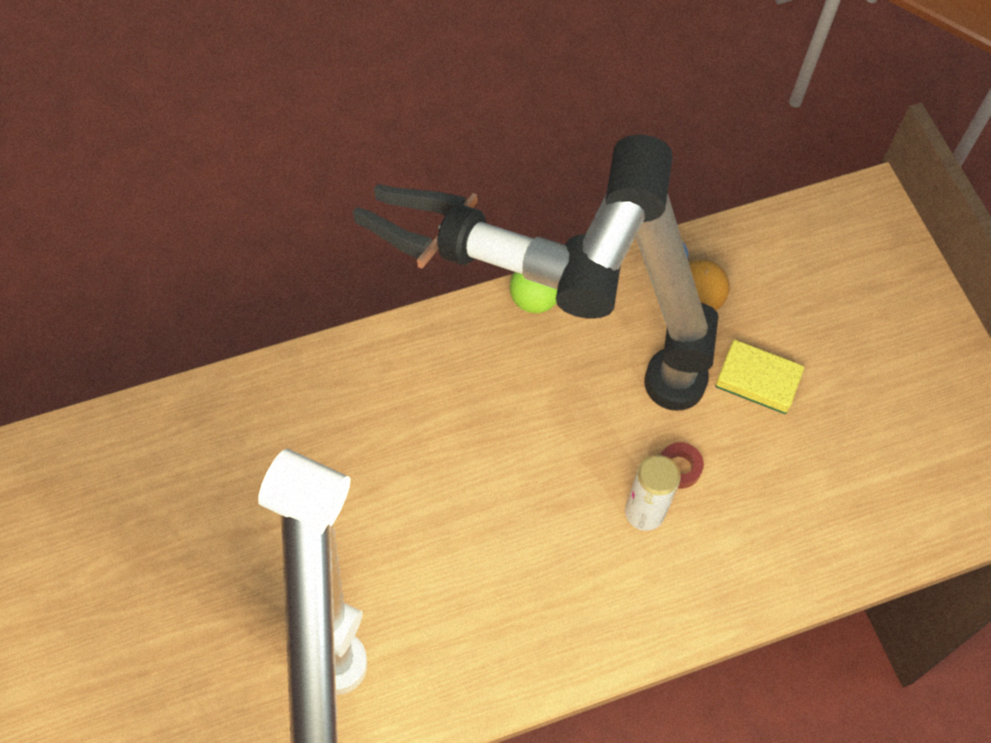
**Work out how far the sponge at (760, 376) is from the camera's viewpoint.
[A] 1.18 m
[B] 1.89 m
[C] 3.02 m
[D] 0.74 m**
B

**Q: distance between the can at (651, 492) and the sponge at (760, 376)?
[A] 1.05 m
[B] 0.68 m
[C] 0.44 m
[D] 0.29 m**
D

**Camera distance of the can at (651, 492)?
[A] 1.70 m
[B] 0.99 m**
A

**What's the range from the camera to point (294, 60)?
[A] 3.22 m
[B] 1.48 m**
A

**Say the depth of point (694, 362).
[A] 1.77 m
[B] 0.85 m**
A

